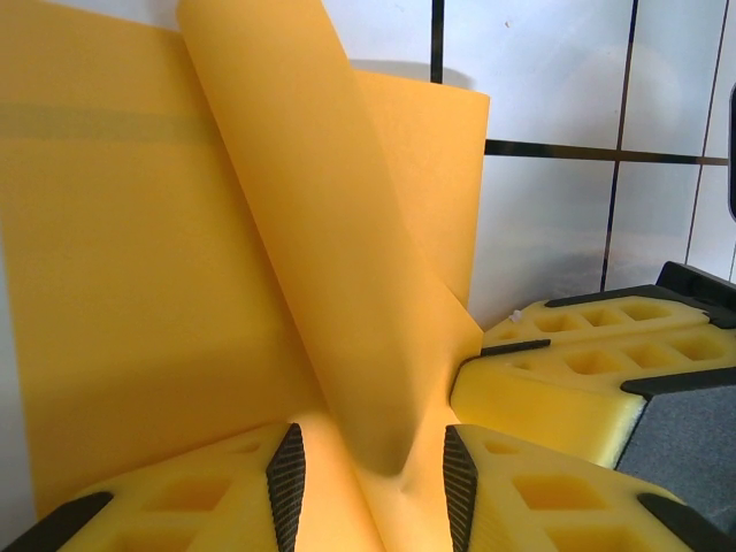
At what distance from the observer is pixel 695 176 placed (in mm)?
226

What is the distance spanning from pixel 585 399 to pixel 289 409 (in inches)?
2.40

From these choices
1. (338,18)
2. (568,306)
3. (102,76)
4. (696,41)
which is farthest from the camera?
(696,41)

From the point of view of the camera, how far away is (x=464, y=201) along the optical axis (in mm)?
112

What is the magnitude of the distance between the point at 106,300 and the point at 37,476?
1.08 inches

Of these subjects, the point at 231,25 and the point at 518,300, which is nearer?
the point at 231,25

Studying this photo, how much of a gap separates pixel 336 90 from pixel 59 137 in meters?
0.04

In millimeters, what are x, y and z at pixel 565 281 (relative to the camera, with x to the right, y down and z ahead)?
(69, 1, 158)

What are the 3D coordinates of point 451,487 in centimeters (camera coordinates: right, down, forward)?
(1.7, 4.1, 8.9)

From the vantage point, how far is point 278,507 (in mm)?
77

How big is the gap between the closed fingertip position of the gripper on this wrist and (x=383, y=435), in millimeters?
3

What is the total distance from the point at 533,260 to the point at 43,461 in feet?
0.43

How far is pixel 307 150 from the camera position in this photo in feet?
0.23

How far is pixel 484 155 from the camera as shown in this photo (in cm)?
11.9

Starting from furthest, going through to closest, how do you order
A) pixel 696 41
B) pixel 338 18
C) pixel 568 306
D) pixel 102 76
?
1. pixel 696 41
2. pixel 568 306
3. pixel 338 18
4. pixel 102 76

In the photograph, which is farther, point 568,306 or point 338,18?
point 568,306

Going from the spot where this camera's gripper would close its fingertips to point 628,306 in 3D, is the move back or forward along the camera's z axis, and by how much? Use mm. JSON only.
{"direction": "forward", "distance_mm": 34}

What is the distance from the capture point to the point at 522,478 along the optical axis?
6.9 centimetres

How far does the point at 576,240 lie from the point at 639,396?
8.0 cm

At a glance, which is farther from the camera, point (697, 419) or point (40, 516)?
point (697, 419)

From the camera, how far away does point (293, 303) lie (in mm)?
83

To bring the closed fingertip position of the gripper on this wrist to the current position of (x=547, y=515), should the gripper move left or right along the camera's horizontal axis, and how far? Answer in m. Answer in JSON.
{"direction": "right", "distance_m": 0.022}

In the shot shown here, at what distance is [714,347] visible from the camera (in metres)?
0.10

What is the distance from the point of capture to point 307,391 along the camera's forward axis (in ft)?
0.31

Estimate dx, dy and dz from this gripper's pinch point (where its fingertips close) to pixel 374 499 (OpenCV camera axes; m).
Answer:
(0.000, 0.014, 0.006)

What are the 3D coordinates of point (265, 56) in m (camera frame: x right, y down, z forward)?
(-0.014, -0.032, 0.064)

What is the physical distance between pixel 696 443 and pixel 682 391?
0.01 metres
